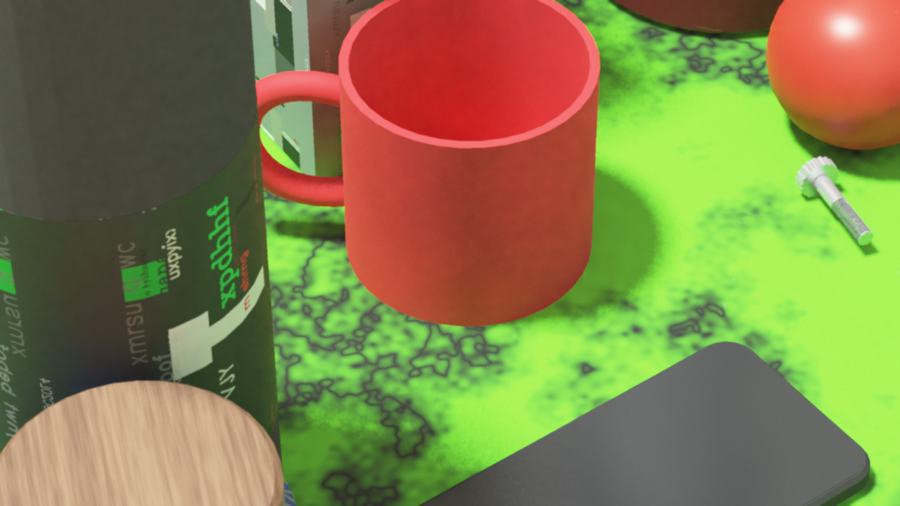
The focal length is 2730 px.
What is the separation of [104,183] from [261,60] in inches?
9.78

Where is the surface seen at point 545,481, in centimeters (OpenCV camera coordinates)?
(2.9, 6.9, 82.0)

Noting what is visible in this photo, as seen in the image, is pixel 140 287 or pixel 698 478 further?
pixel 698 478

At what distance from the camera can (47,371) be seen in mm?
729

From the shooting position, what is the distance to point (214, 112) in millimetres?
687

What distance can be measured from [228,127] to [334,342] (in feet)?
0.62

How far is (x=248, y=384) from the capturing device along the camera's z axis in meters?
0.76

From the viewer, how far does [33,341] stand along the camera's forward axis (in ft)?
2.37

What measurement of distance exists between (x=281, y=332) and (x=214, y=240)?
16.6 cm

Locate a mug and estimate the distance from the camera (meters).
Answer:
(454,196), 0.840 meters

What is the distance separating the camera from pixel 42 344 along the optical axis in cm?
72.2

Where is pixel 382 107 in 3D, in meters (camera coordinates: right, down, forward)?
(-0.022, -0.048, 0.901)

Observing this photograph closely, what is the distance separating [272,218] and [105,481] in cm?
23.5

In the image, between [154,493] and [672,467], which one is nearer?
[154,493]

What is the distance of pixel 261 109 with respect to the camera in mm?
869

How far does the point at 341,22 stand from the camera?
0.89 metres

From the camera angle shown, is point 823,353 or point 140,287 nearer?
point 140,287

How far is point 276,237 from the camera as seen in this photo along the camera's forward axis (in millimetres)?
909
